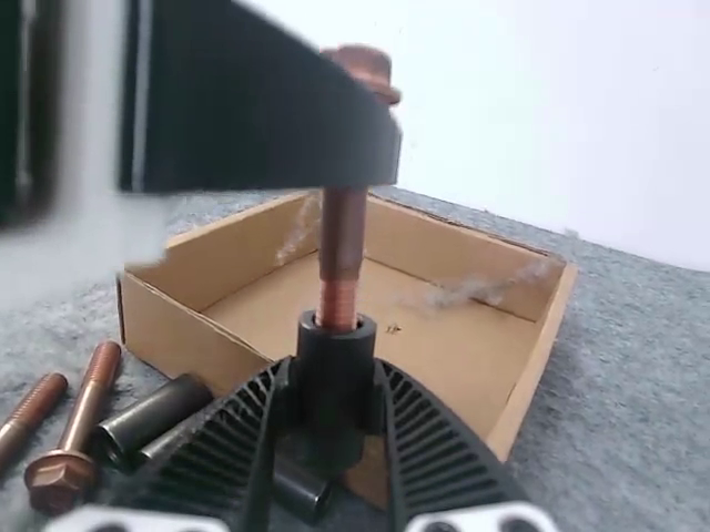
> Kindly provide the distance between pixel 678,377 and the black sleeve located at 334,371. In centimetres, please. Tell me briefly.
Measured point to point, pixel 678,377 and the black sleeve located at 334,371 are 23.8 cm apart.
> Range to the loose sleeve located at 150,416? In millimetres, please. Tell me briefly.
Measured from the camera, the loose sleeve located at 150,416 is 175 mm away.
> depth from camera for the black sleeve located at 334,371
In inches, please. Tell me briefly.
The black sleeve located at 334,371 lies at roughly 4.5 in from the camera.
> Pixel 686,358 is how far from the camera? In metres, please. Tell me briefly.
In camera coordinates, pixel 686,358 has a depth of 0.288 m.
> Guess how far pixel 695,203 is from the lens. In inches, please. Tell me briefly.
Looking through the camera, pixel 695,203 is about 15.1 in away.
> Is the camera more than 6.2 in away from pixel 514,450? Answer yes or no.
yes
